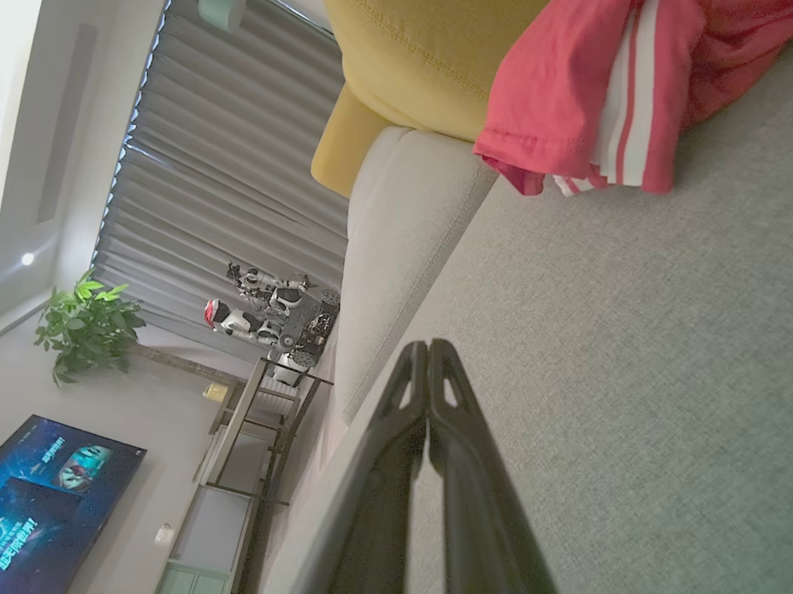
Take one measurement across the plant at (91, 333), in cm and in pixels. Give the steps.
True size ≈ 66.2 cm
Opposite edges: (68, 290), (110, 367)
Apparent size = sqrt((110 - 68)^2 + (367 - 290)^2) = 88 px
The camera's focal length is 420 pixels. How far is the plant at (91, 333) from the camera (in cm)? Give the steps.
Distance = focal length * true size / apparent size = 420 * 66.2 / 88 = 316.0 cm
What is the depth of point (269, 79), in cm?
336.9
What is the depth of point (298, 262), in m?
3.973
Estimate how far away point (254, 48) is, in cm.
326.0
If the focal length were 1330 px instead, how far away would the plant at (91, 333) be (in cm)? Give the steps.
Distance = focal length * true size / apparent size = 1330 * 66.2 / 88 = 1000.5 cm
